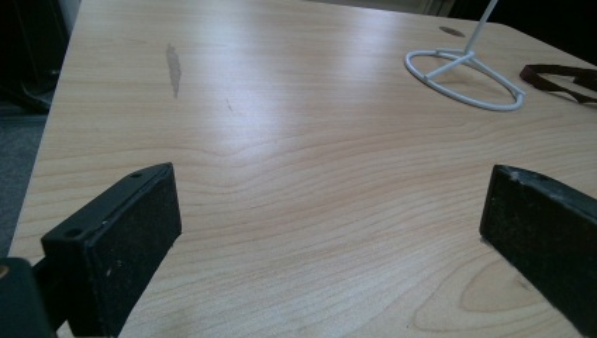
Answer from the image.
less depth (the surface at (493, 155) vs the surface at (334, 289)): The surface at (334, 289)
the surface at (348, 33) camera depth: 15.8 in
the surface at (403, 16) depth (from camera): 21.0 in
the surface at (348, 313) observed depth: 5.1 in
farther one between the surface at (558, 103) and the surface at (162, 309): The surface at (558, 103)
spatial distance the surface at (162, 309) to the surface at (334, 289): 2.8 in
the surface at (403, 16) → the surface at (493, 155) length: 15.2 in
